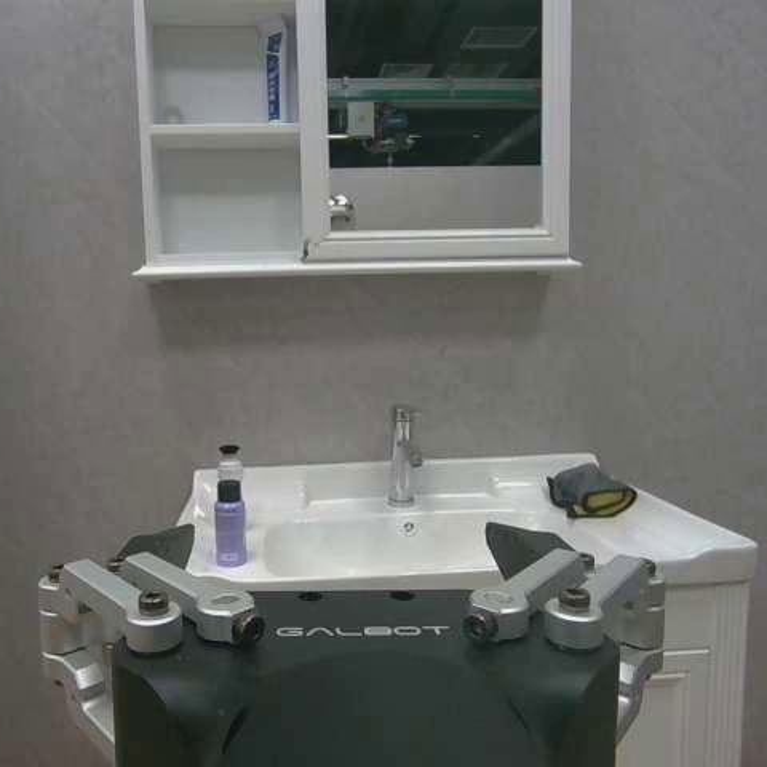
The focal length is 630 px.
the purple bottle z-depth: 0.890 metres.
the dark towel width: 0.148 metres.
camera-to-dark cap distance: 0.884 metres.
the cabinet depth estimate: 1.174 metres.
